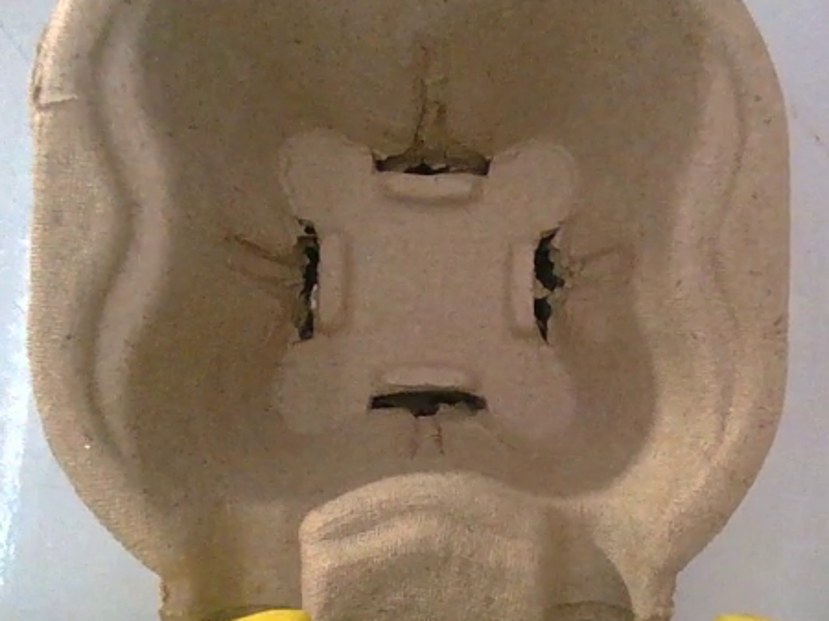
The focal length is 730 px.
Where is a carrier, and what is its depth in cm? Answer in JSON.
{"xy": [415, 297], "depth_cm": 13.9}
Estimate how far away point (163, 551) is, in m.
0.094
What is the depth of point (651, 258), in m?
0.110
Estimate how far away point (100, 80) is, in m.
0.096
